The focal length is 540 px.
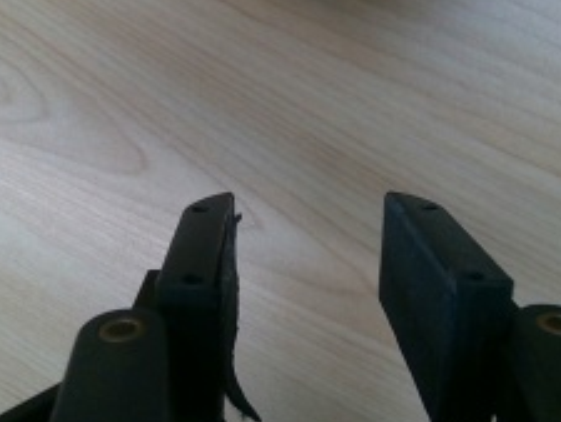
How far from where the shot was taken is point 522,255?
0.528 feet

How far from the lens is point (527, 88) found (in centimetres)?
15.6

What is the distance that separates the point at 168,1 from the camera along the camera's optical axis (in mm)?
163

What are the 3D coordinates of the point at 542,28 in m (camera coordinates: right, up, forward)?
(0.075, 0.052, 0.154)

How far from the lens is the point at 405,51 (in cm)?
15.8

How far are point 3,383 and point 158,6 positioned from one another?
0.13 m

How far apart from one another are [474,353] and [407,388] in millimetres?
100

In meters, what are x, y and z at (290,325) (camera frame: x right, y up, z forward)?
(0.003, -0.035, 0.169)

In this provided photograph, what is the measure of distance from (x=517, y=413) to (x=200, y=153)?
121mm

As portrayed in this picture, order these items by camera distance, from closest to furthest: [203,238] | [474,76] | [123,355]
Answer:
[123,355] → [203,238] → [474,76]

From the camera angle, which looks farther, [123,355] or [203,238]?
[203,238]

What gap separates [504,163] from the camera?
15.9 centimetres

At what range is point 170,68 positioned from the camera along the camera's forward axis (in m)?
0.17

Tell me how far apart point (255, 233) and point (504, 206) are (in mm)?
74

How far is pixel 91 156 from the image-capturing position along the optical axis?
17.0 centimetres

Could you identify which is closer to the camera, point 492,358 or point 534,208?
point 492,358

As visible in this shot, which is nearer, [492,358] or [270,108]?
[492,358]

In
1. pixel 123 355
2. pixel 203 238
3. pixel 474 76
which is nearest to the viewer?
pixel 123 355

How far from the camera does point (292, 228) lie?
166 mm

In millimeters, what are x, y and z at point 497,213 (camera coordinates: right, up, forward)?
(63, -1, 160)

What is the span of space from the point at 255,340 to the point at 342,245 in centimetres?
4.0

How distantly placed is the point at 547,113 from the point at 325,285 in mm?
82

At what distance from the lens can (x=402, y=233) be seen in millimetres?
92
